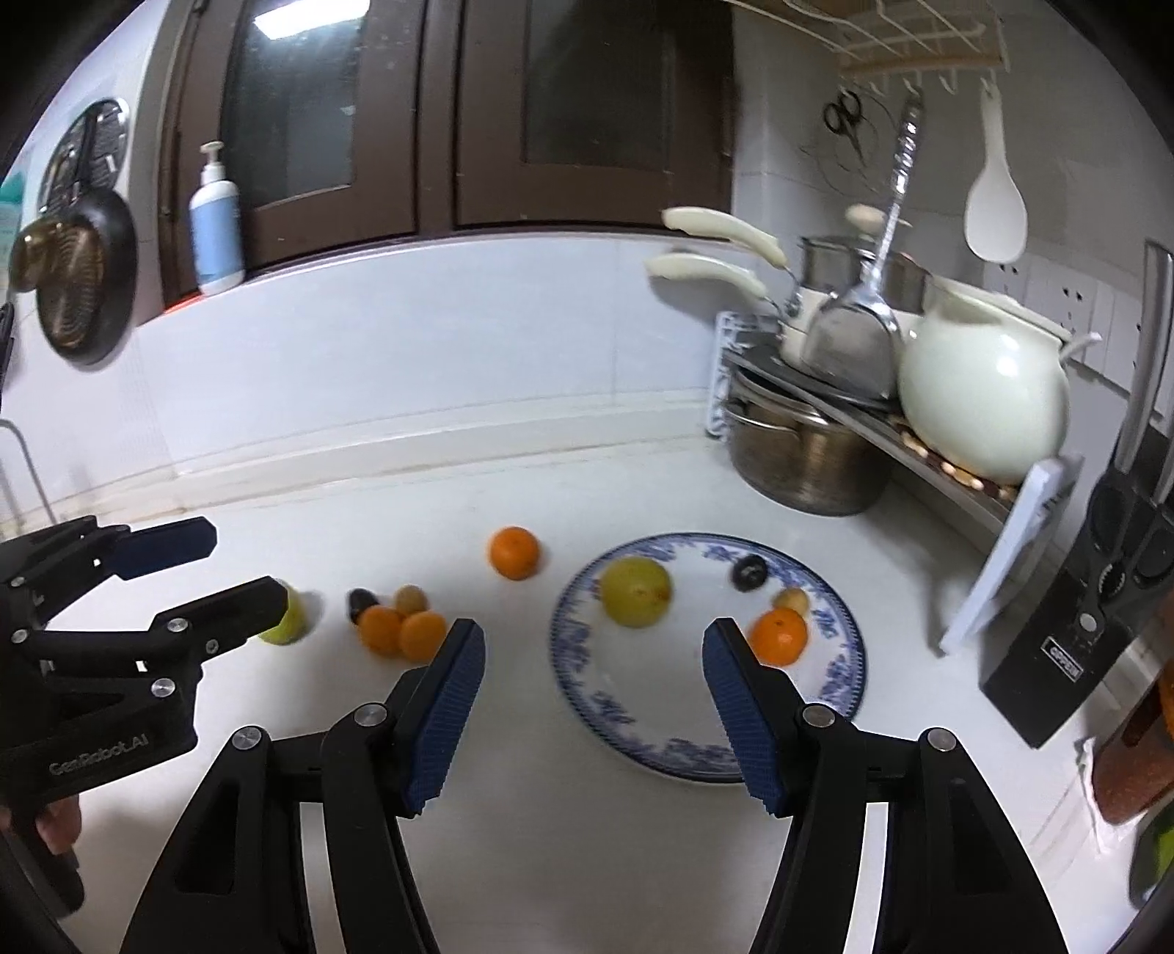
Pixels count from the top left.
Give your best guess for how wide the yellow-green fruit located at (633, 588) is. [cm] 4.7
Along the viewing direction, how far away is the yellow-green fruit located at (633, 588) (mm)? 279
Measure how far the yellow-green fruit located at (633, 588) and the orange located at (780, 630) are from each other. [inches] 3.9
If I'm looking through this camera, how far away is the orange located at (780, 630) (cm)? 26.0
